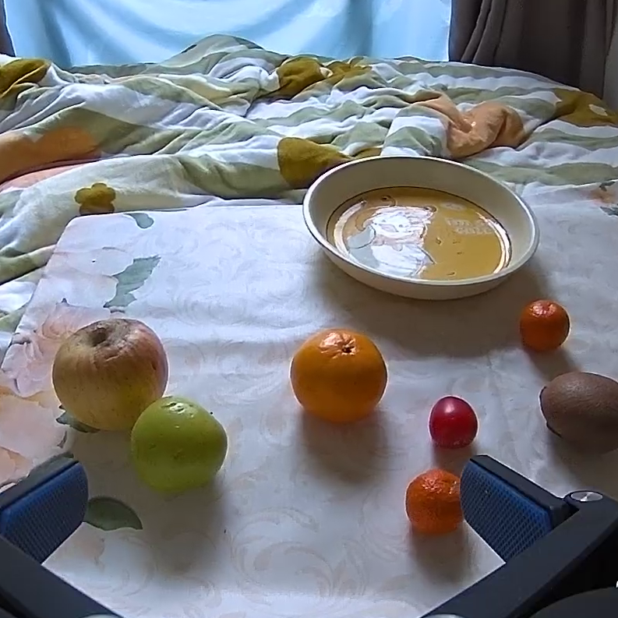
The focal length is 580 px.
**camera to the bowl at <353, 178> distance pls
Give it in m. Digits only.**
0.517

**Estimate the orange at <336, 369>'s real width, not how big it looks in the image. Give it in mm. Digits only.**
56

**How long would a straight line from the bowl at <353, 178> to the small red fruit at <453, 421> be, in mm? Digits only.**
274

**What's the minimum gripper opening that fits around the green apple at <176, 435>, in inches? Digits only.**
2.0

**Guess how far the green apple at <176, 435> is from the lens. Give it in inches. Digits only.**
11.7

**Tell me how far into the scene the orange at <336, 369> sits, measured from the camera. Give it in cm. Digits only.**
32.7

